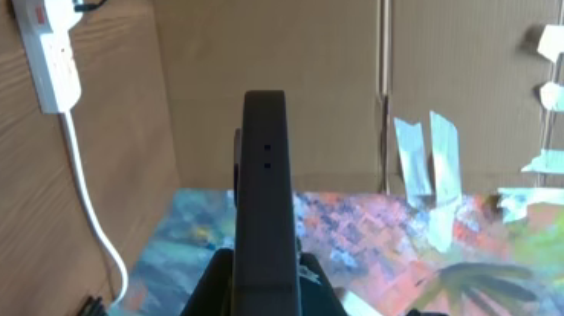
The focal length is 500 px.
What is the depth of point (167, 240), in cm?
116.8
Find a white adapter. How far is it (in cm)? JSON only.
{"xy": [45, 2], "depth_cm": 53.4}
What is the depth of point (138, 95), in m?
0.883
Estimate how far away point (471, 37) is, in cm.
90.9
